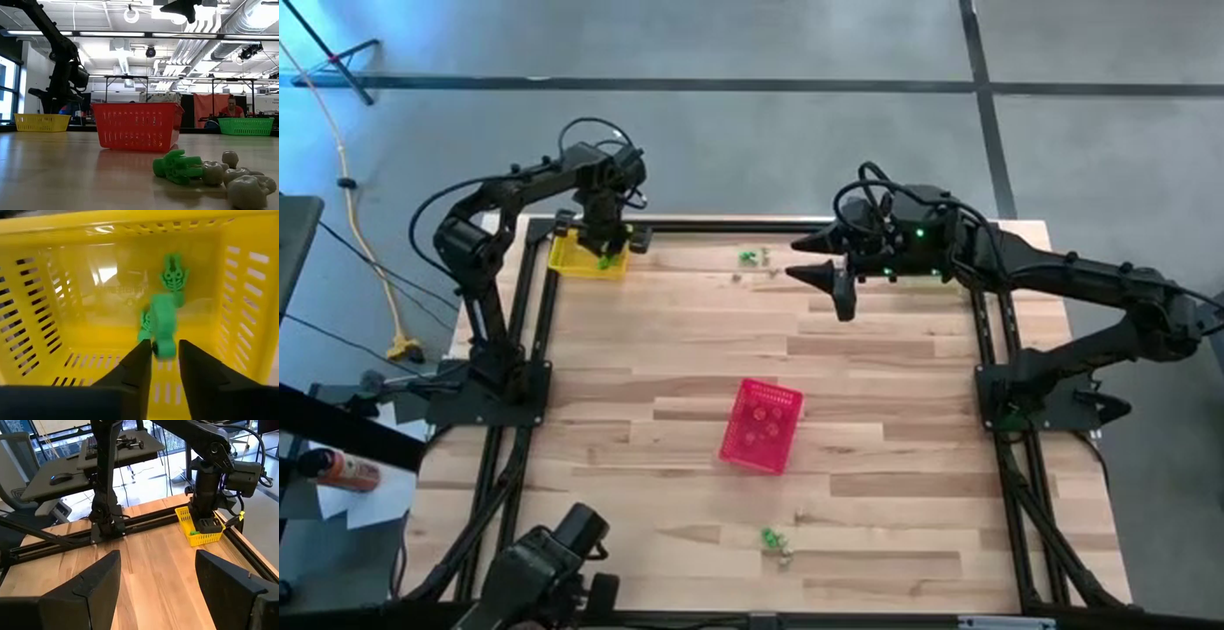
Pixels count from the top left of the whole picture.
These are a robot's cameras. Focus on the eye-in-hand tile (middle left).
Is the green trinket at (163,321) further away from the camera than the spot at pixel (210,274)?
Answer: No.
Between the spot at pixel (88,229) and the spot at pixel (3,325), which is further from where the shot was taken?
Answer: spot at pixel (3,325)
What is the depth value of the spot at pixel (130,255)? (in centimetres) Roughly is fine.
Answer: 12
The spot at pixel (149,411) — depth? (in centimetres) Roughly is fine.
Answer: 11
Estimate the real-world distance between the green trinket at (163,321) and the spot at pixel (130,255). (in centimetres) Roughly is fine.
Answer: 5
